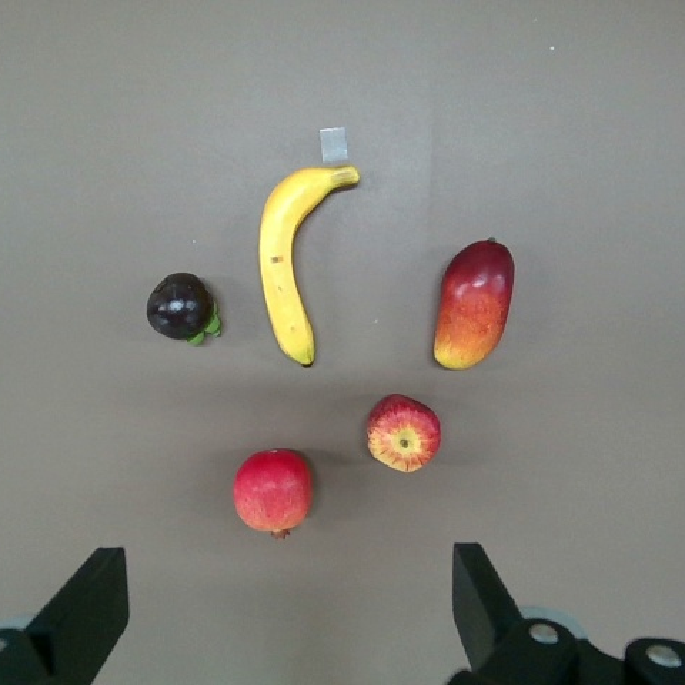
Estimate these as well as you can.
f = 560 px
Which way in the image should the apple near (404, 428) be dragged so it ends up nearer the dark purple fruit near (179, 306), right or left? left
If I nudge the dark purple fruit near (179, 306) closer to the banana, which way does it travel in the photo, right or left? right
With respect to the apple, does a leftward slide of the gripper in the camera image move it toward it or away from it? away from it
